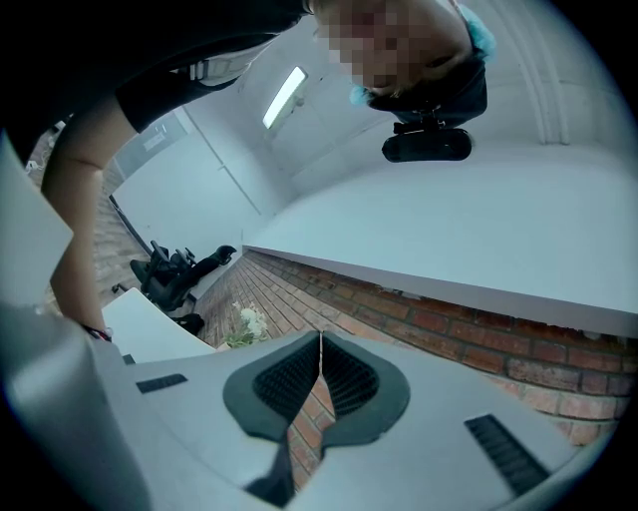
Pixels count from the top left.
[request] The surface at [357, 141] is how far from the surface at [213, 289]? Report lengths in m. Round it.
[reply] 3.12 metres
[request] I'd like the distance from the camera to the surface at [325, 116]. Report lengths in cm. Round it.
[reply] 166 centimetres
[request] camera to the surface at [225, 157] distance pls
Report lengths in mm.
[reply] 2399 millimetres
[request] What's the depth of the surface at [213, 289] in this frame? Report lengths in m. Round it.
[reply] 2.18 metres
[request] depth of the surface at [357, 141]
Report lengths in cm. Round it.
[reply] 167 centimetres
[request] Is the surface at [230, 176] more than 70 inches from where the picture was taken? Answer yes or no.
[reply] yes
